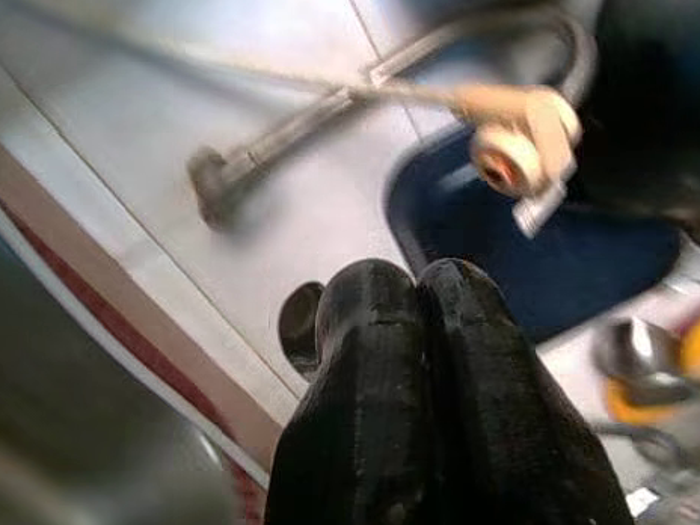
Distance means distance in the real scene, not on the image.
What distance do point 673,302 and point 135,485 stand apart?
1.981 feet

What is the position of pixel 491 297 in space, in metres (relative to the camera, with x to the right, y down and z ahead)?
(0.019, 0.005, 0.080)

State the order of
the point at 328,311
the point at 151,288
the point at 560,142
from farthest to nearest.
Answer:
the point at 151,288 → the point at 560,142 → the point at 328,311

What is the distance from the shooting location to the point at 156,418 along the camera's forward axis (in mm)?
486

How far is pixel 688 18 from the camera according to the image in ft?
1.208

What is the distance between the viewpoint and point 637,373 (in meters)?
0.699

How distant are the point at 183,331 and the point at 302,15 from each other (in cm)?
29.7

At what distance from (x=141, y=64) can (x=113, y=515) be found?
36.0 centimetres

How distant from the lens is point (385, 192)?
1.822 ft

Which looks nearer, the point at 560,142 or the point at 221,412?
the point at 560,142

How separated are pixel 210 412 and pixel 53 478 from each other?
130 millimetres

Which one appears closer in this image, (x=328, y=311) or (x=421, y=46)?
(x=328, y=311)

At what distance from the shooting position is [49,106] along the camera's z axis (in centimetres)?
44.3

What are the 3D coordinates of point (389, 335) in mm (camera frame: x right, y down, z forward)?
(5, 9, 70)

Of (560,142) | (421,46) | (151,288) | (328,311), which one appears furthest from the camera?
(151,288)

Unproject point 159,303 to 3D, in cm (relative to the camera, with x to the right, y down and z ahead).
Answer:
(-17.1, 3.7, 54.8)

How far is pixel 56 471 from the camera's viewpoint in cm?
49.0

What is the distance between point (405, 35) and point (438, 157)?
0.105m

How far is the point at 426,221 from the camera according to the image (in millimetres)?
535

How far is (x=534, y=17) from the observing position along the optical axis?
41.5cm

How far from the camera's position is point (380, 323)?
73mm

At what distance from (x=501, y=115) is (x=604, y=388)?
0.557 meters

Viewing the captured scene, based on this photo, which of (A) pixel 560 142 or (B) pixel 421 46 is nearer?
(A) pixel 560 142
